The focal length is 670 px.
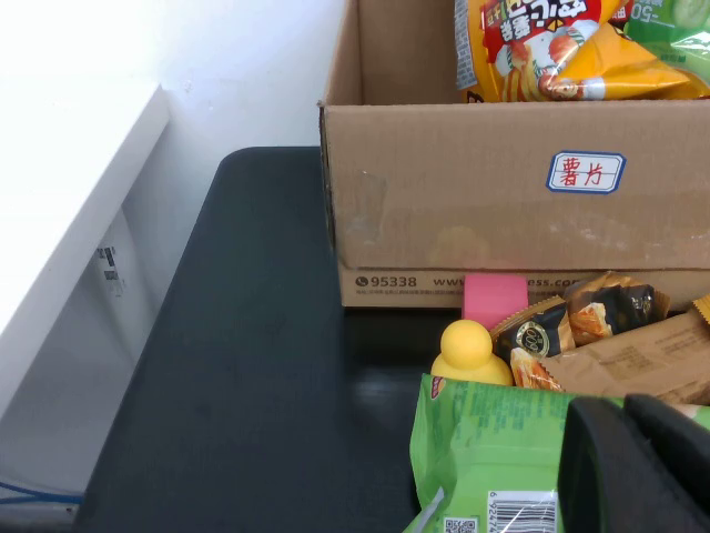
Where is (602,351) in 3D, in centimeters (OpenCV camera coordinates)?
(13.7, 4.1, 36.6)

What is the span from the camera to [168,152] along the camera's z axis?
25.51 inches

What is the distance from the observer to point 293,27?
0.566 metres

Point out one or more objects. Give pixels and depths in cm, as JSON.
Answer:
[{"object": "green bag", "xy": [488, 445], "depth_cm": 29.8}]

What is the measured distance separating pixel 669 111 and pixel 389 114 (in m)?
0.134

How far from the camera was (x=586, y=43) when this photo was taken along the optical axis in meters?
0.333

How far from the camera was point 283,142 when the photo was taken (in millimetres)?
636

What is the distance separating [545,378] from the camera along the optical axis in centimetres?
35.1

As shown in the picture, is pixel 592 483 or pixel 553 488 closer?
pixel 592 483

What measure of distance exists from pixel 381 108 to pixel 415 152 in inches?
1.19

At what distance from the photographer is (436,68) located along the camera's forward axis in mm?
528

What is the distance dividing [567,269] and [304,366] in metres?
0.169

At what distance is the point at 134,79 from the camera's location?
605 mm

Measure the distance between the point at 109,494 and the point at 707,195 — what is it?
0.353m

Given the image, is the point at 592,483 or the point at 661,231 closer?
the point at 592,483

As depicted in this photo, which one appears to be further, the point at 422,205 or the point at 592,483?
the point at 422,205

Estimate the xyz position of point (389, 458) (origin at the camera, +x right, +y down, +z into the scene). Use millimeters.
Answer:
(21, 98, 362)

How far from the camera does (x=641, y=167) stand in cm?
34.8
